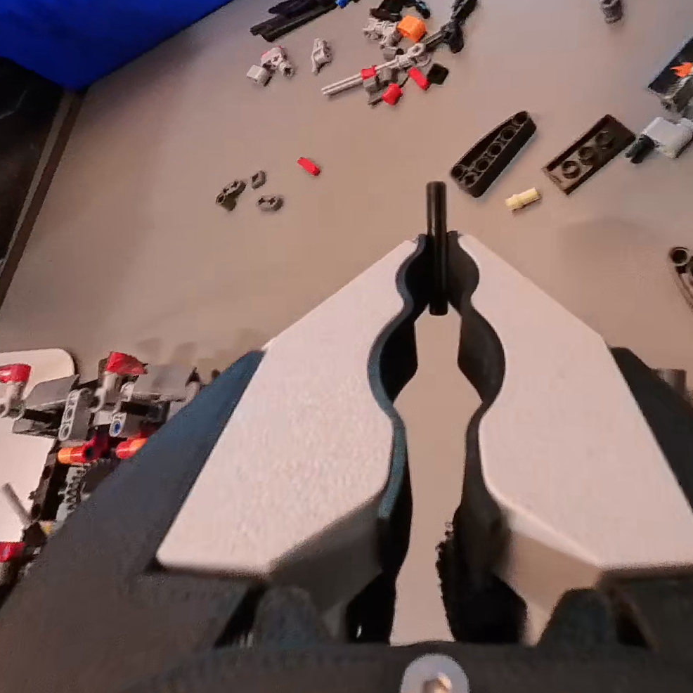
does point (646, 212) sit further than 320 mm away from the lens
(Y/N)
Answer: N
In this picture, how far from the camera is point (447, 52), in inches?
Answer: 10.1 in
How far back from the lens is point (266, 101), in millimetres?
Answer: 335 mm
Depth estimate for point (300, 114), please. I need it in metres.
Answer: 0.310 m
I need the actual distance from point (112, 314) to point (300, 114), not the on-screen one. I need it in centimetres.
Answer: 15.8 cm
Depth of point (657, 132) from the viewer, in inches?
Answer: 6.9 in
